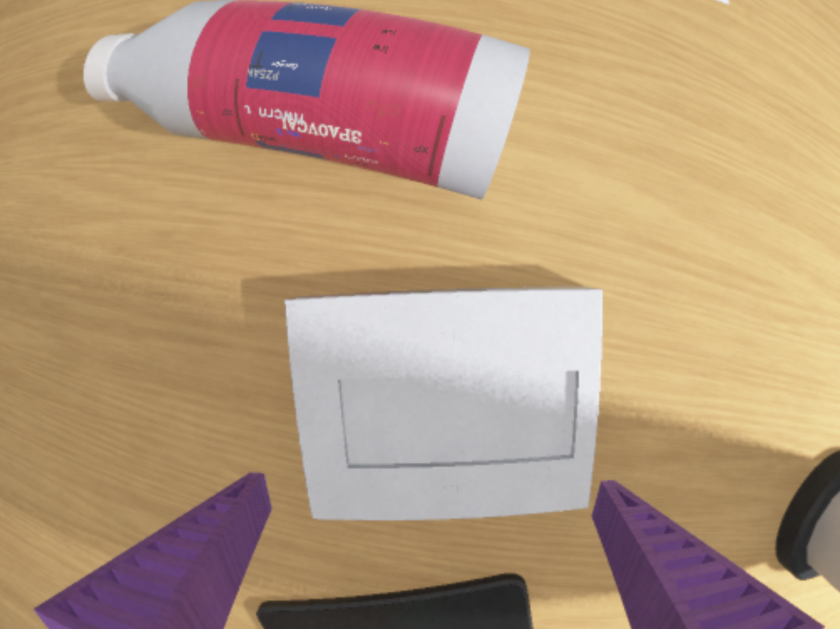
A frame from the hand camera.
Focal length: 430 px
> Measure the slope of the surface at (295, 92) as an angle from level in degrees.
Around 31°.
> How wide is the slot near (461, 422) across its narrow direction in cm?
Around 4 cm.
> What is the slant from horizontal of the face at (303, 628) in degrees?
Around 0°.
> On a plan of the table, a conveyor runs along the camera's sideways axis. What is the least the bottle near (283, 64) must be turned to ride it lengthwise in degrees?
Around 16°.
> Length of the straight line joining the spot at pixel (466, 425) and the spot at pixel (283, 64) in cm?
Around 14 cm.
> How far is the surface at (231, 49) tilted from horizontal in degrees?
Around 7°.
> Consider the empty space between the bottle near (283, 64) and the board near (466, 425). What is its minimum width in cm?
Around 3 cm.
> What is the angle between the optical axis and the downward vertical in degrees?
Around 6°.
